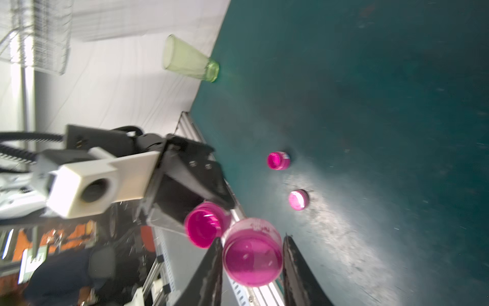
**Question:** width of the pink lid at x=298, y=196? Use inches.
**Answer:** approx. 1.4in

